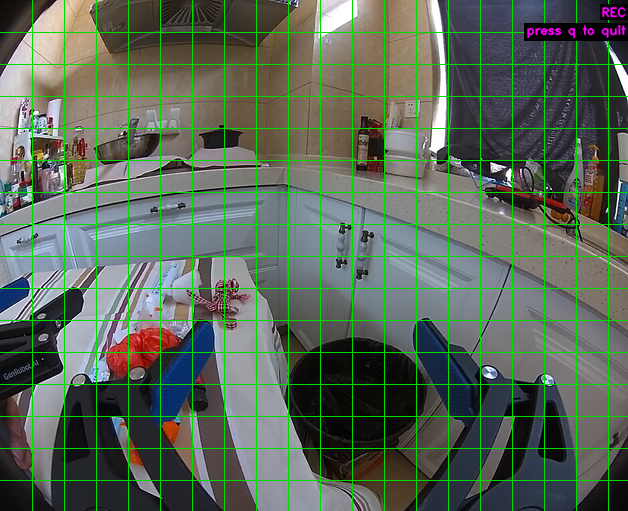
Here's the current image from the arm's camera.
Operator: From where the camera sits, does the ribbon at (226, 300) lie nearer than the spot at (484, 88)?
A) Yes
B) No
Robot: A
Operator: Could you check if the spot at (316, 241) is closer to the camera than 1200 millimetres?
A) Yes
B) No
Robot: A
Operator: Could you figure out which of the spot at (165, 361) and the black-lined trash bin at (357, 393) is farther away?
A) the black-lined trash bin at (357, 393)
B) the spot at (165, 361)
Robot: A
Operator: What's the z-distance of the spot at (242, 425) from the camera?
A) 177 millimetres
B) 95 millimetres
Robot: A
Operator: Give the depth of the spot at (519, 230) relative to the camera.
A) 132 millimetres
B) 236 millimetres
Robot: B
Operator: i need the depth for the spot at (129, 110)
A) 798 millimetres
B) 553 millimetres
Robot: A
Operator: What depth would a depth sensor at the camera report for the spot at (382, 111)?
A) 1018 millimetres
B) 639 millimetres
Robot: A
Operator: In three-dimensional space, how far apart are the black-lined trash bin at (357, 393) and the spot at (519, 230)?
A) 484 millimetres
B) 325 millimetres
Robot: A
